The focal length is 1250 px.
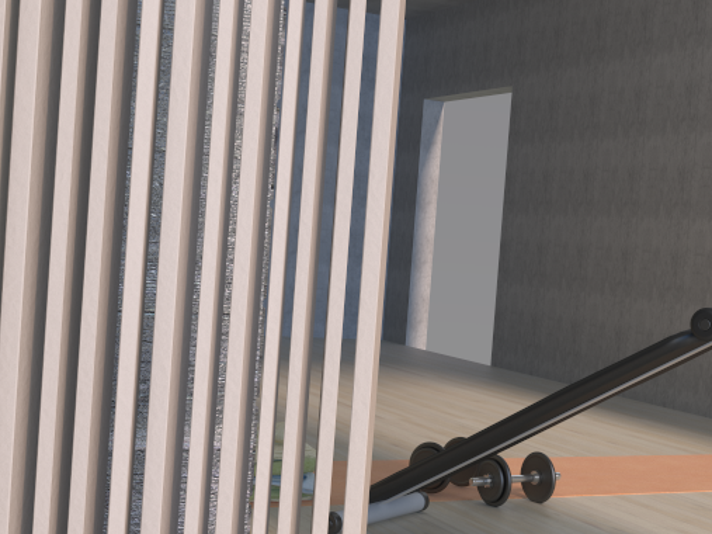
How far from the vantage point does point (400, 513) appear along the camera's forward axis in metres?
3.81

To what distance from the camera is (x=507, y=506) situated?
410cm

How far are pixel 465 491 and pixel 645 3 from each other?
435 centimetres

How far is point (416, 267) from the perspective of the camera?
34.2 ft

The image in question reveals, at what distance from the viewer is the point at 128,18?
3.37 ft

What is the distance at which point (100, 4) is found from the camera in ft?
3.40

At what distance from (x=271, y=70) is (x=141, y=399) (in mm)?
595

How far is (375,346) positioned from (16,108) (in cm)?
36

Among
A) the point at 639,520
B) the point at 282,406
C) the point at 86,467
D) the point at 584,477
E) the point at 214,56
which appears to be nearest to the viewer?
the point at 86,467

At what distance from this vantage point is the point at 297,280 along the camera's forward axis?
107cm

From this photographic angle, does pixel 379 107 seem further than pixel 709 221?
No

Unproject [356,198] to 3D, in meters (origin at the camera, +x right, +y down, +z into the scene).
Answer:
(0.01, -0.58, 10.67)

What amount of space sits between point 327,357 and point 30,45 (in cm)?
35

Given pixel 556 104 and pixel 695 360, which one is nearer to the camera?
pixel 695 360

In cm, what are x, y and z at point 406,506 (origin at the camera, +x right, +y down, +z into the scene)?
(16, 74, 383)

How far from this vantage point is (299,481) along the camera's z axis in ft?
3.64

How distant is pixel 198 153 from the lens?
1.06 metres

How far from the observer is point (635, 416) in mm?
6693

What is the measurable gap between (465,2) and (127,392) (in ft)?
29.8

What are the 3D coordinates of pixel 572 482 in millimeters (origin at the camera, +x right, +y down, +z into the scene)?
(808, 808, 4594)

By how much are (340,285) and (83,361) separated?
0.22 metres

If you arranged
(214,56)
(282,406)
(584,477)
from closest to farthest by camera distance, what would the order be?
(214,56)
(584,477)
(282,406)

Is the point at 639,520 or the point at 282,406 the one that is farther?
the point at 282,406
